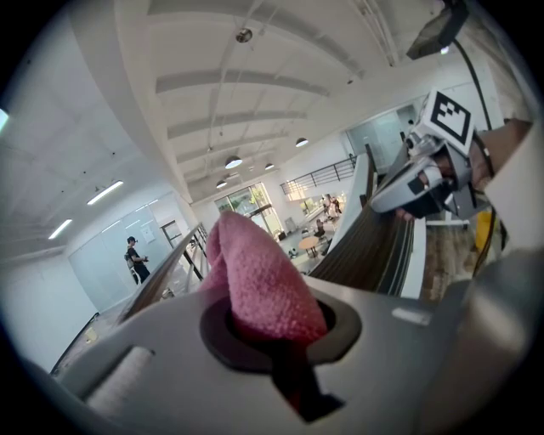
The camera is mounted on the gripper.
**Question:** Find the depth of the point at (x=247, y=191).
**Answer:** The camera is 795.9cm from the point at (x=247, y=191).

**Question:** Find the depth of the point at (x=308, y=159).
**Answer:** The camera is 634.2cm from the point at (x=308, y=159).

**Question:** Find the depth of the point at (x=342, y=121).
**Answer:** The camera is 400.3cm from the point at (x=342, y=121).

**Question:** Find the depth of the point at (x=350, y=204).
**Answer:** The camera is 295.4cm from the point at (x=350, y=204).

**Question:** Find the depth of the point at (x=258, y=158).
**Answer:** The camera is 758.5cm from the point at (x=258, y=158).

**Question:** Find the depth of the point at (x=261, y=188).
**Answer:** The camera is 831.3cm from the point at (x=261, y=188).

